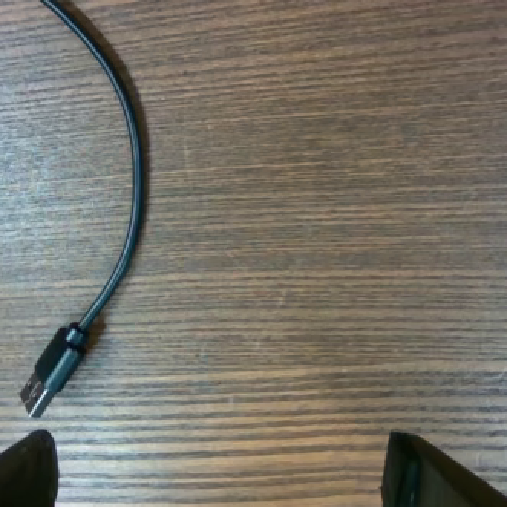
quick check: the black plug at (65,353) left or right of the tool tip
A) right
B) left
B) left

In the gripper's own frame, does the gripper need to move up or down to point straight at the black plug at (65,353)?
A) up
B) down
B) down

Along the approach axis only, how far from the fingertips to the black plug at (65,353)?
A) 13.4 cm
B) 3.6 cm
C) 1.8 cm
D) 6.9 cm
D) 6.9 cm

